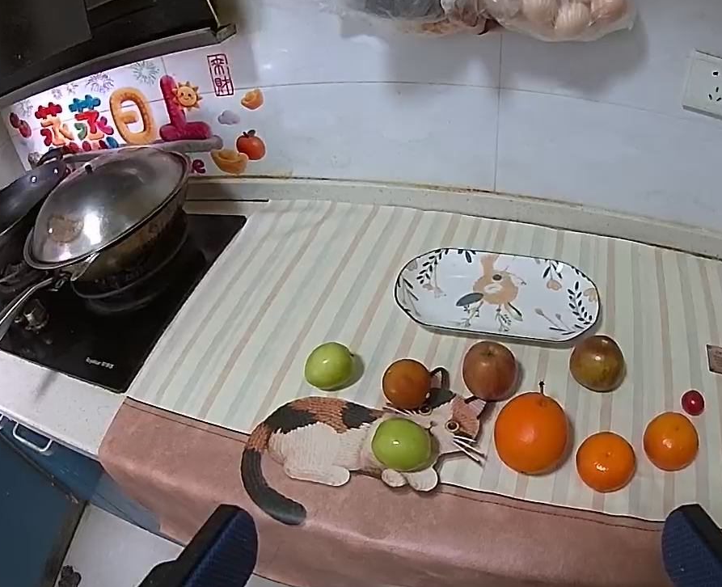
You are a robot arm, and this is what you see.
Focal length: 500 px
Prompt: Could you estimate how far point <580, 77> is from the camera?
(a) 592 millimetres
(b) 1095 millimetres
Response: (a) 592 millimetres

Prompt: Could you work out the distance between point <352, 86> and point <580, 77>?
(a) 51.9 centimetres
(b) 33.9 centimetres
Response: (b) 33.9 centimetres

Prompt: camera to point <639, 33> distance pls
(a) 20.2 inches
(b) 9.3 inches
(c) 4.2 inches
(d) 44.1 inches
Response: (a) 20.2 inches

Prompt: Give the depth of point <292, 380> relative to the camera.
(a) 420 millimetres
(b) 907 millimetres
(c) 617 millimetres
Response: (c) 617 millimetres

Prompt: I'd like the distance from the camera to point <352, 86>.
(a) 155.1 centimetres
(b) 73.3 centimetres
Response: (b) 73.3 centimetres

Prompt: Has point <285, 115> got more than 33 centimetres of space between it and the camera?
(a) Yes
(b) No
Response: (a) Yes

